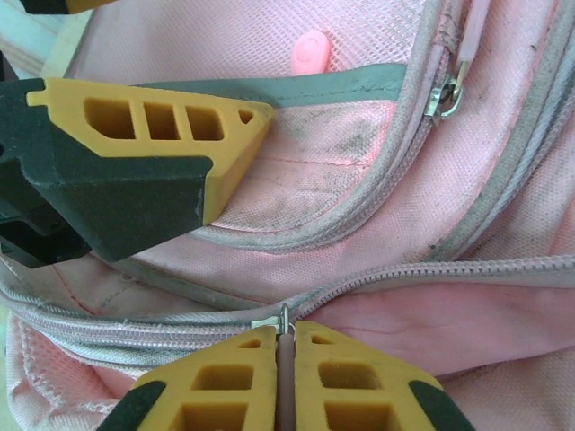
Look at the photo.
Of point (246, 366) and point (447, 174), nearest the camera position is point (246, 366).
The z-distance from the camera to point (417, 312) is 4.6 inches.
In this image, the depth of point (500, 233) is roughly 4.5 inches.
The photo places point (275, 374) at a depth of 2.6 inches.
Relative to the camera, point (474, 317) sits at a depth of 4.4 inches.
